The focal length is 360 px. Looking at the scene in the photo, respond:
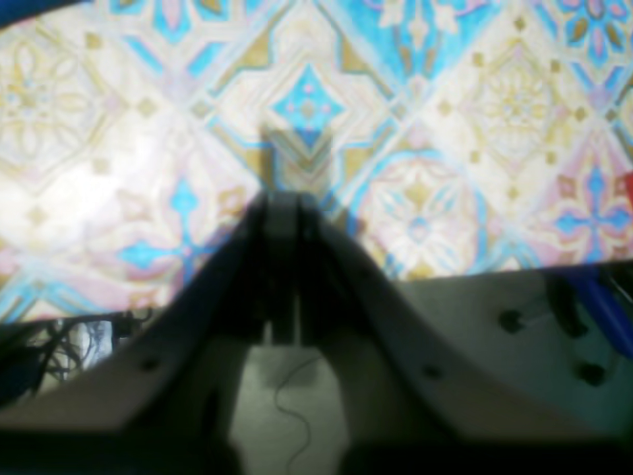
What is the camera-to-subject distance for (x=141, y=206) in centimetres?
16.1

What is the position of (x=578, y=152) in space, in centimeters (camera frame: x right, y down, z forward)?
(16.3, -5.3, 23.7)

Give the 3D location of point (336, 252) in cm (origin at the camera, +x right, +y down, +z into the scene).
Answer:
(0.5, 0.4, 8.9)

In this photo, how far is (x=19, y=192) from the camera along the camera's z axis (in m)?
0.14

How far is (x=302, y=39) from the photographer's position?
0.18m

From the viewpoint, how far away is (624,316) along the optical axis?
301 millimetres

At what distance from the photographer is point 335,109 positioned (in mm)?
187

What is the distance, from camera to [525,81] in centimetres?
22.1

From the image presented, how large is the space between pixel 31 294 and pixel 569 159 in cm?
30.3

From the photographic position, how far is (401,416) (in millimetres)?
58

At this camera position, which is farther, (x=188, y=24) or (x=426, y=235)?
(x=426, y=235)

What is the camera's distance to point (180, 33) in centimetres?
16.1

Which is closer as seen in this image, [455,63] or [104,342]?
[455,63]

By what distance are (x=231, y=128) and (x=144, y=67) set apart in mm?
46

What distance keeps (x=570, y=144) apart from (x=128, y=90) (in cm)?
25.3

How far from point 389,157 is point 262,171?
0.230 ft

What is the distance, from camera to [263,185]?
0.582 feet

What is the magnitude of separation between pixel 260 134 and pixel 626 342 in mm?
338

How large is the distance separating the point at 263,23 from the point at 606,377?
1601 millimetres

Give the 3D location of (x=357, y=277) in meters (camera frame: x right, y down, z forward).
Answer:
(0.009, 0.009, 0.081)

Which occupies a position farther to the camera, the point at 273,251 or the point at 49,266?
the point at 49,266

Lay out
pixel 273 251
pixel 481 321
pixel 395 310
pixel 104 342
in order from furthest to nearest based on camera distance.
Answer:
1. pixel 481 321
2. pixel 104 342
3. pixel 273 251
4. pixel 395 310

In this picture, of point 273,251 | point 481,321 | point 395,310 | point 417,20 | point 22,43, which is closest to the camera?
point 395,310
